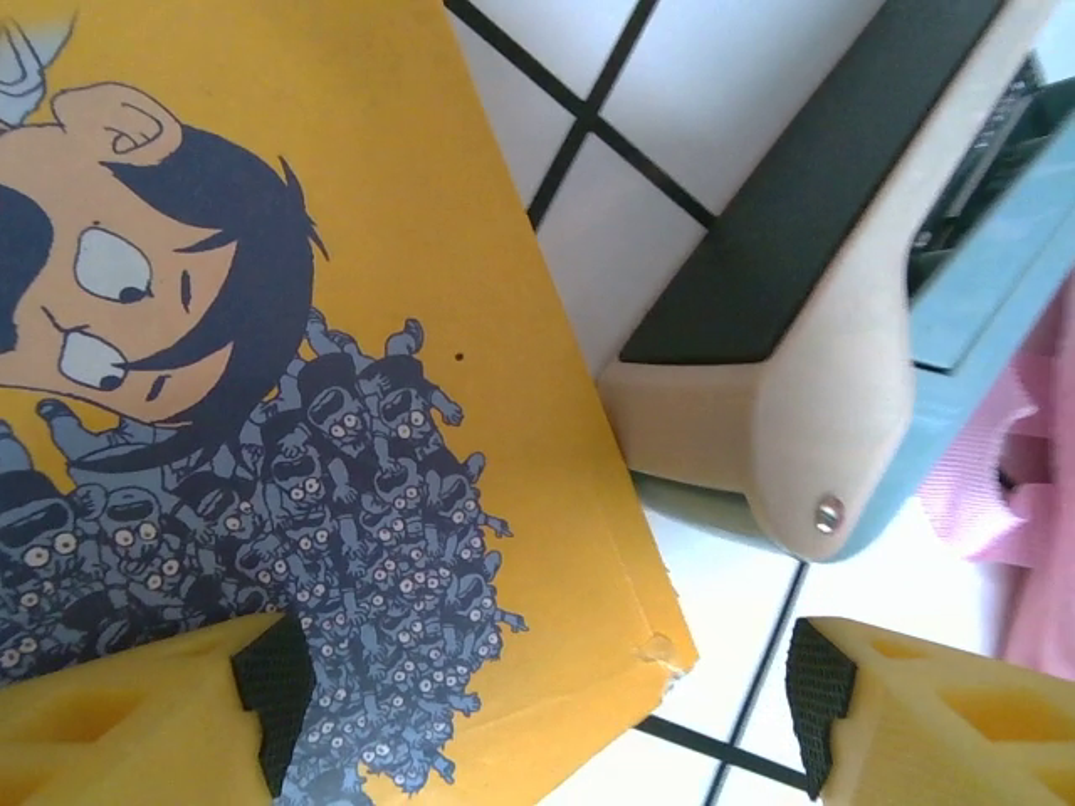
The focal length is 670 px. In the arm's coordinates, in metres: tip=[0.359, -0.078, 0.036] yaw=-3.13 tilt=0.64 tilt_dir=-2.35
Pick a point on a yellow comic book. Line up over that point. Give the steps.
Yellow comic book: at (405, 202)
Going straight down, the gripper lands at: (493, 611)
Error right in the image ≈ -0.014 m
Error up in the image ≈ 0.064 m
Image right, in the arm's axes = (cos(yaw), sin(yaw)) = (cos(-3.13), sin(-3.13)) = (-1.000, -0.012)
Image up, in the arm's axes = (-sin(yaw), cos(yaw)) = (0.012, -1.000)
Move = error right × image right + error up × image up = -0.014 × (-1.000, -0.012) + 0.064 × (0.012, -1.000) = (0.015, -0.064) m
Goal = tip + move = (0.359, -0.078) + (0.015, -0.064) = (0.374, -0.142) m
Distance to move = √(0.015² + (-0.064)²) = 0.066 m
Already lined up (within 0.02 m)? 0.066 ≥ 0.02, so no
